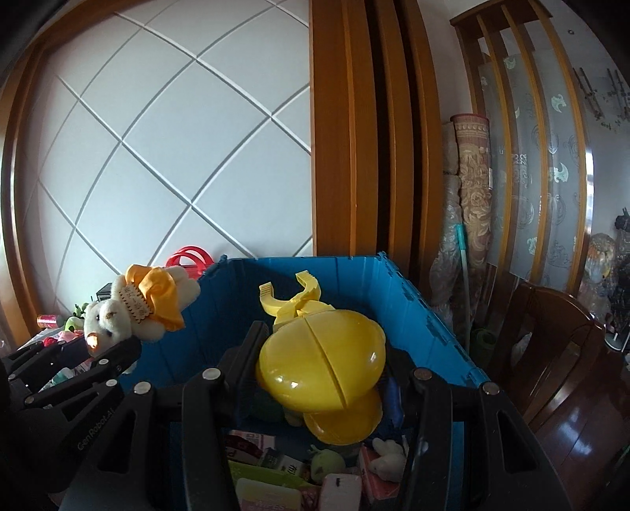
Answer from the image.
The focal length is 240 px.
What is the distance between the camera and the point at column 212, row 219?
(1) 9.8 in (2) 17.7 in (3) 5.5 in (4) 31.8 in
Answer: 4
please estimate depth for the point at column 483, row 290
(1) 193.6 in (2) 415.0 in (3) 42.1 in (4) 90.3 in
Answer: 3
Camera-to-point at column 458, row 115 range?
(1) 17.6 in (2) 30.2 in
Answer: 2
